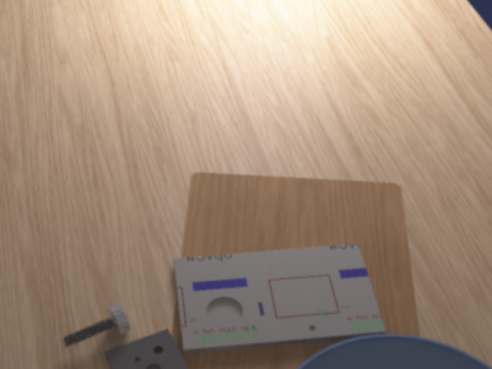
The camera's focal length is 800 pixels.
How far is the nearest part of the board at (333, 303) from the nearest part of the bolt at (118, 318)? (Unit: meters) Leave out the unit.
0.049
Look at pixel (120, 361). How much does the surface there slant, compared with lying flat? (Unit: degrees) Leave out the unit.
0
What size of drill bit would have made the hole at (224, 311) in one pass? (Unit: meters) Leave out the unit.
0.036
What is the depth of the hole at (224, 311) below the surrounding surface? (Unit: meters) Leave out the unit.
0.003
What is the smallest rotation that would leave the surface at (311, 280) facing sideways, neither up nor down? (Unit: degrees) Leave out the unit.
90
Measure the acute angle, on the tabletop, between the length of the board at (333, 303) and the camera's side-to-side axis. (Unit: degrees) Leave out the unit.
8
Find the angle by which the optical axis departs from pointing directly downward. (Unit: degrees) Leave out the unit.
45
